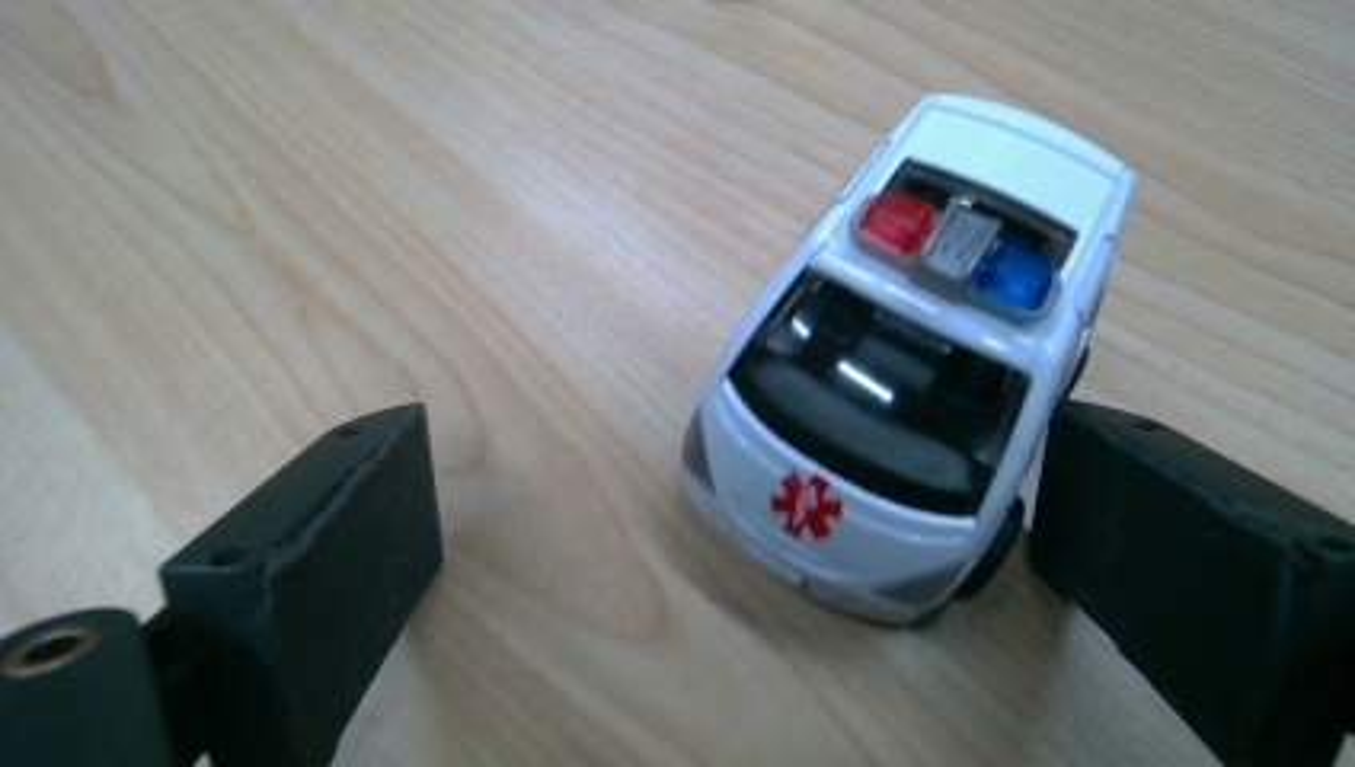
how big is the small white toy ambulance lengthwise
Estimated 2.6 in.

What's the camera depth reading for the small white toy ambulance?
It's roughly 3.1 in from the lens.

Could you tell me whether the small white toy ambulance would fit into a gap 0.84 in wide? True or false?
False.

